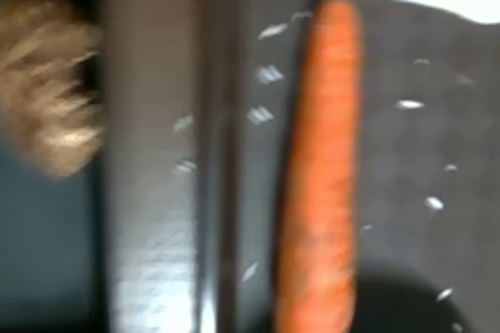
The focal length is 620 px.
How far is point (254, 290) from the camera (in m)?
0.242
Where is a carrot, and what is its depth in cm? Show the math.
Pixel: (317, 263)
Edges: (287, 178), (355, 181)
Size in the image = sqrt((355 - 287)^2 + (181 - 178)^2) = 68 px
True size ≈ 2.4 cm
Distance from the camera = focal length * true size / size in the image = 620 * 2.4 / 68 = 21.9 cm
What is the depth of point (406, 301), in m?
0.252
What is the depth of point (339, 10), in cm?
20.7
